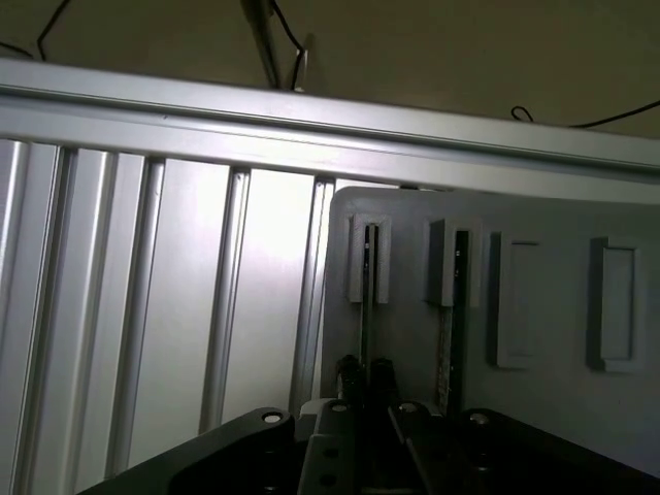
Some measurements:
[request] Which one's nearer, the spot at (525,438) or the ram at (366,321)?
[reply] the spot at (525,438)
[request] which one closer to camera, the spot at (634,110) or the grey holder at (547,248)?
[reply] the grey holder at (547,248)
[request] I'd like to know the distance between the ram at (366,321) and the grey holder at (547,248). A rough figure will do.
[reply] roughly 9 cm
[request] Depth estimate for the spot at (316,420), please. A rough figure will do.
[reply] roughly 11 cm
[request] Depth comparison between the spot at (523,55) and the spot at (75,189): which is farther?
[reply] the spot at (523,55)
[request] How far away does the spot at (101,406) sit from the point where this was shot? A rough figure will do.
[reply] roughly 18 cm
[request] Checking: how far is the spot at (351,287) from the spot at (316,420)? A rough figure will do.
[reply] roughly 6 cm
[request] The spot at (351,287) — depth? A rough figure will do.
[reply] roughly 16 cm
